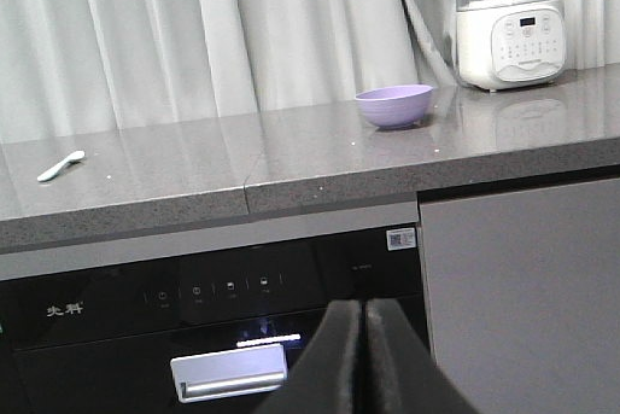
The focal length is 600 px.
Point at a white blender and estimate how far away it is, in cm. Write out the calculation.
Pixel: (512, 33)
Edge pixels: (457, 7), (562, 5)
Apparent size = sqrt((562 - 457)^2 + (7 - 5)^2) = 105 px
Actual size ≈ 21.3 cm
Distance = focal length * actual size / apparent size = 600 * 21.3 / 105 = 121.7 cm
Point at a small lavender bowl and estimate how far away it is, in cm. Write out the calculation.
Pixel: (391, 108)
Edge pixels: (360, 112), (428, 102)
Apparent size = sqrt((428 - 360)^2 + (112 - 102)^2) = 69 px
Actual size ≈ 11.4 cm
Distance = focal length * actual size / apparent size = 600 * 11.4 / 69 = 99.1 cm
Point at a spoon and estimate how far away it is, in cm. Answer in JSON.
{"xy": [77, 156], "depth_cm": 109.0}
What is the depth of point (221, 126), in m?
1.279
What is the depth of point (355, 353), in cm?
9.6
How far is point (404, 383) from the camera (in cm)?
8.6
